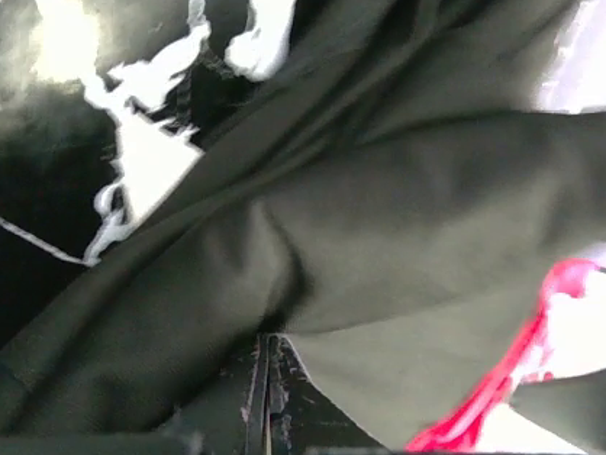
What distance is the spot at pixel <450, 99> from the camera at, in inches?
Roughly 5.6 in from the viewpoint.
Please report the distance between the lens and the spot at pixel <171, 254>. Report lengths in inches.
It's 4.4 in away.
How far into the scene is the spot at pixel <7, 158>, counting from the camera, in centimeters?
Around 9.4 cm.
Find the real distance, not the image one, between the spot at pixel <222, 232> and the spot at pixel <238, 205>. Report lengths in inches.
Just about 0.3 in.
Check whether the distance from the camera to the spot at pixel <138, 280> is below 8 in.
yes
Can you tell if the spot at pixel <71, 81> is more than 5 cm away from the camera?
yes
